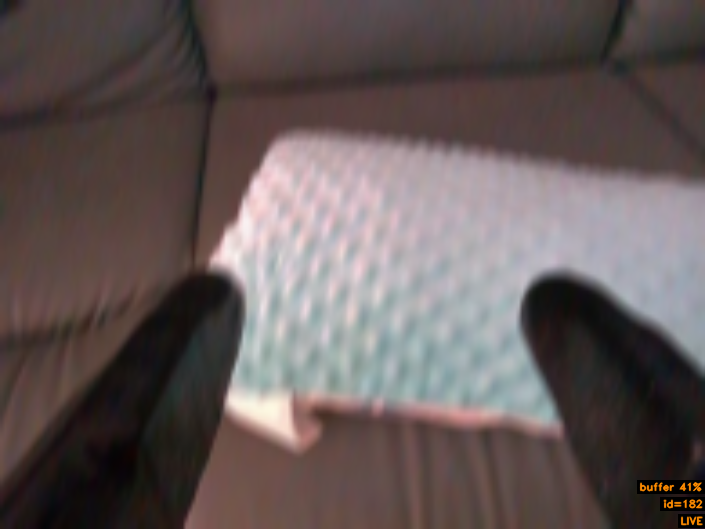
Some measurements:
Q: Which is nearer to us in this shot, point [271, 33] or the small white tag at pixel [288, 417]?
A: small white tag at pixel [288, 417]
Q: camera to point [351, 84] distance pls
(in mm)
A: 555
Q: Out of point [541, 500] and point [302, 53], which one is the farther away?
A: point [302, 53]
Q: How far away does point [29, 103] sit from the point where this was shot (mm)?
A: 495
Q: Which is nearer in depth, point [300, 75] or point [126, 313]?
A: point [126, 313]
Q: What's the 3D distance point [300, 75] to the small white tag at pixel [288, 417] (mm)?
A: 418
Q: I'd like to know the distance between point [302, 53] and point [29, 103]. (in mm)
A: 310
